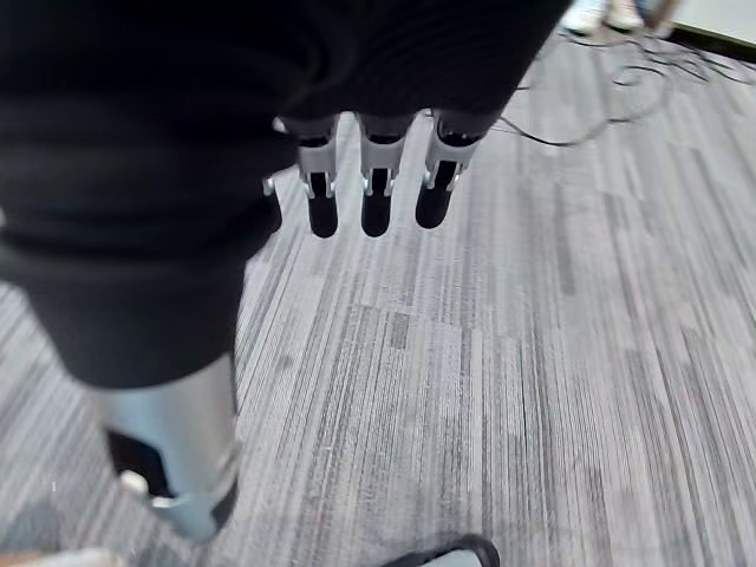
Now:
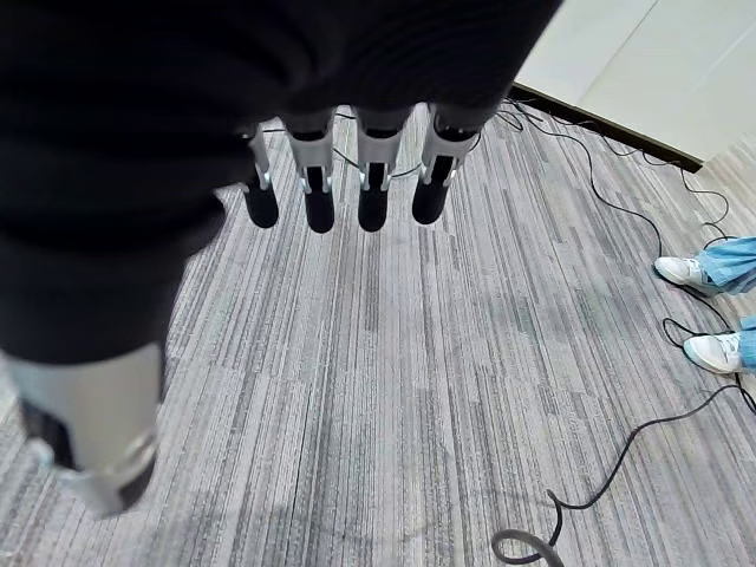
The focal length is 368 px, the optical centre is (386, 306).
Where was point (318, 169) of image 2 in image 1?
on the gripper
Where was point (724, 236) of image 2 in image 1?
out of view
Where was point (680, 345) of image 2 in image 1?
out of view
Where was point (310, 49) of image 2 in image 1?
on the gripper
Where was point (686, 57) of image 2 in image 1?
out of view
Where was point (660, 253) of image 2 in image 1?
out of view
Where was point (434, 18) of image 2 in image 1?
on the gripper
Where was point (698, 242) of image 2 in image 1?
out of view
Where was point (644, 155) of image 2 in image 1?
out of view
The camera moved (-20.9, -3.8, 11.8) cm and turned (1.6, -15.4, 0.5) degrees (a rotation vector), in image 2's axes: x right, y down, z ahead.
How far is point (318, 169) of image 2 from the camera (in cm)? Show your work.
Match in image 1: it moves with the camera, so can't triangulate
Estimated depth ≈ 13.6 cm
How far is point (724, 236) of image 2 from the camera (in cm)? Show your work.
Match in image 1: out of view, so can't triangulate
Estimated depth ≈ 4.7 cm
